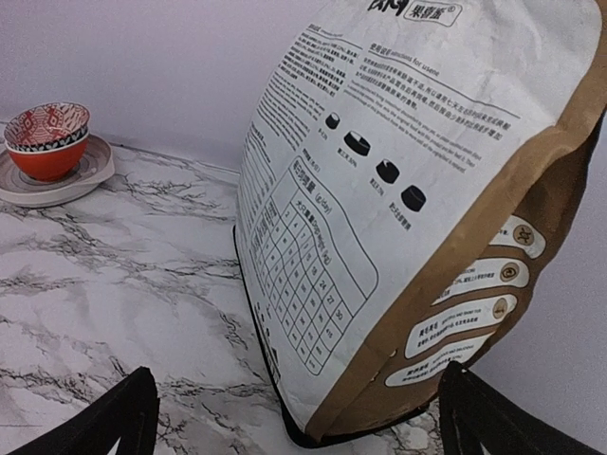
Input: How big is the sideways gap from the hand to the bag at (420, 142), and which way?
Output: It comes to 5.2cm right.
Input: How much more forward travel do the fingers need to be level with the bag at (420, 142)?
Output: Something like 6.9cm.
